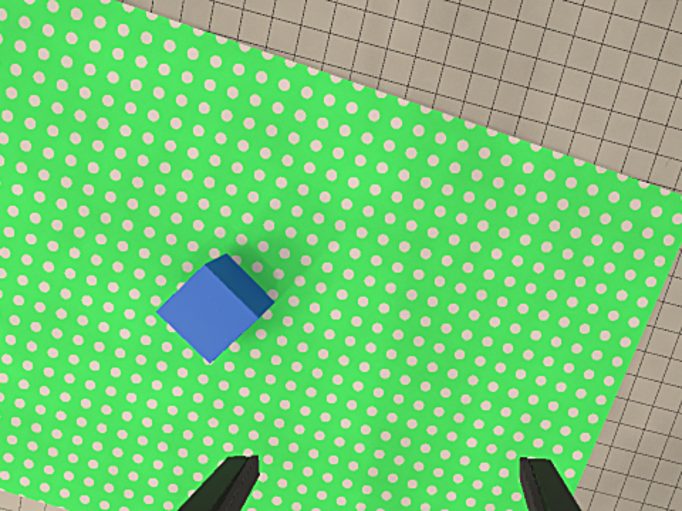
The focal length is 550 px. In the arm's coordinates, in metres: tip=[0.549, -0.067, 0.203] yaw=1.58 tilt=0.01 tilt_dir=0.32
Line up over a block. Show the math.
Block: at (215, 307)
Going straight down, the gripper lands at: (410, 287)
Gap right in the picture ≈ -0.103 m
Gap up in the picture ≈ -0.004 m
Picture right, in the arm's axes = (cos(yaw), sin(yaw)) = (cos(1.58), sin(1.58)) = (-0.009, 1.000)
Picture up, in the arm's axes = (-sin(yaw), cos(yaw)) = (-1.000, -0.009)
Move = gap right · picture right + gap up · picture up = -0.103 · (-0.009, 1.000) + (-0.004) · (-1.000, -0.009) = (0.005, -0.103) m
Target = tip + move = (0.549, -0.067) + (0.005, -0.103) = (0.554, -0.170) m
Distance to move = √(0.005² + (-0.103)²) = 0.103 m
Lined up to begin with (within 0.02 m)? 0.103 ≥ 0.02, so no
